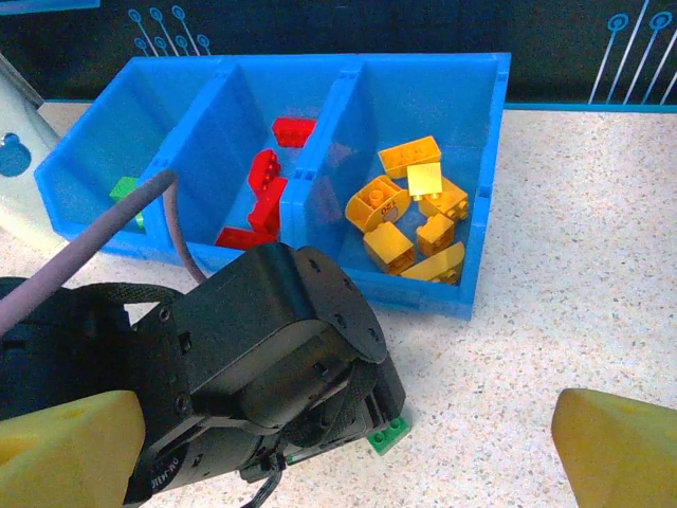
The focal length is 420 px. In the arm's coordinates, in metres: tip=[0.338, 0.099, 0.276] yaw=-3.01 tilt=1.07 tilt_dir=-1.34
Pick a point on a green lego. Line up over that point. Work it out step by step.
Green lego: pixel (391, 438)
Going straight down, the gripper lands at: (410, 502)
Offset right in the picture: about -0.009 m
Offset up in the picture: about 0.041 m
Picture right, in the arm's axes = (cos(yaw), sin(yaw)) = (cos(-3.01), sin(-3.01)) = (-0.991, -0.131)
Picture up, in the arm's axes = (-sin(yaw), cos(yaw)) = (0.131, -0.991)
Move = offset right * picture right + offset up * picture up = -0.009 * (-0.991, -0.131) + 0.041 * (0.131, -0.991) = (0.014, -0.039) m
New position = tip + move = (0.338, 0.099) + (0.014, -0.039) = (0.352, 0.060) m
Length of the move = sqrt(0.014^2 + (-0.039)^2) = 0.041 m
Lined up already (within 0.02 m)? 0.041 >= 0.02, so no
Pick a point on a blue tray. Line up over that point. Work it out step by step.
Blue tray: pixel (196, 116)
Going straight down, the gripper lands at: (410, 502)
Offset right in the picture: about -0.183 m
Offset up in the picture: about 0.342 m
Picture right, in the arm's axes = (cos(yaw), sin(yaw)) = (cos(-3.01), sin(-3.01)) = (-0.991, -0.131)
Picture up, in the arm's axes = (-sin(yaw), cos(yaw)) = (0.131, -0.991)
Move = offset right * picture right + offset up * picture up = -0.183 * (-0.991, -0.131) + 0.342 * (0.131, -0.991) = (0.226, -0.315) m
New position = tip + move = (0.338, 0.099) + (0.226, -0.315) = (0.564, -0.216) m
Length of the move = sqrt(0.226^2 + (-0.315)^2) = 0.388 m
Lined up already (within 0.02 m)? 0.388 >= 0.02, so no
